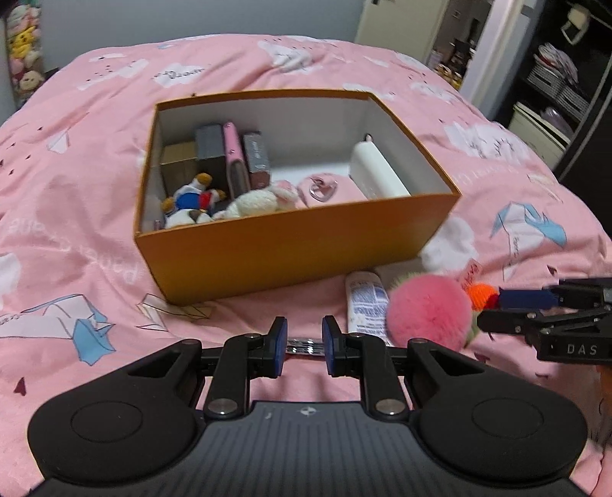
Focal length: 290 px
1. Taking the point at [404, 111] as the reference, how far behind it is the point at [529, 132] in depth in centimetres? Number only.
83.7
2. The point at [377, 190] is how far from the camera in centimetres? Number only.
34.7
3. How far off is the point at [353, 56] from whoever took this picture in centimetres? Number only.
99.3
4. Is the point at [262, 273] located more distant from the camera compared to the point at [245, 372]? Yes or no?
Yes.
